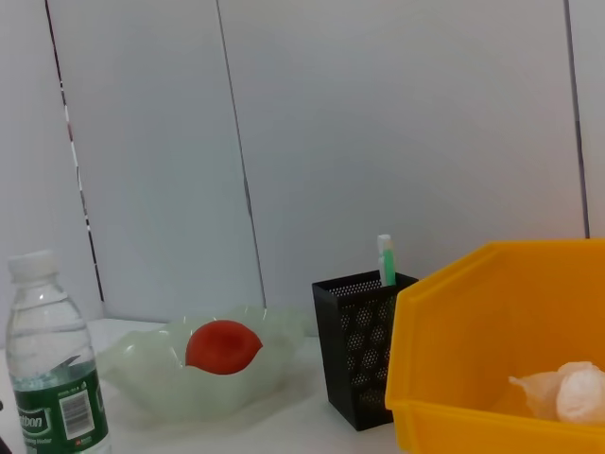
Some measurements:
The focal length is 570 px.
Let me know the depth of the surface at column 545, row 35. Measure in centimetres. About 49.2 centimetres from the camera.
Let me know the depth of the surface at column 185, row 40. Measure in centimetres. About 76.7 centimetres from the camera.
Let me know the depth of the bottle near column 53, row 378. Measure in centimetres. About 41.6 centimetres from the camera.
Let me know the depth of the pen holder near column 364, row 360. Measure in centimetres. About 45.3 centimetres from the camera.
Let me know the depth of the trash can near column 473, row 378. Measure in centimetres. About 44.0 centimetres from the camera.
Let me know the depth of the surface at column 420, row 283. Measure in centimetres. About 40.0 centimetres from the camera.
